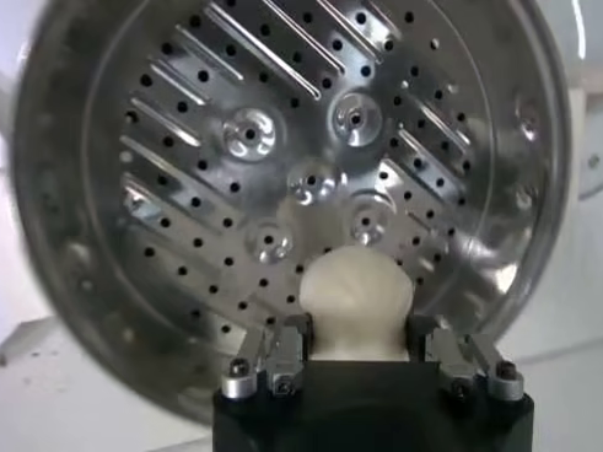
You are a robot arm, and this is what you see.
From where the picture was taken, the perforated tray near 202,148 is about 0.267m away.
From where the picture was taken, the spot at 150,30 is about 0.242m away.
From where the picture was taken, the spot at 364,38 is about 0.263m away.
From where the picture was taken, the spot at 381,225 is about 0.296m away.
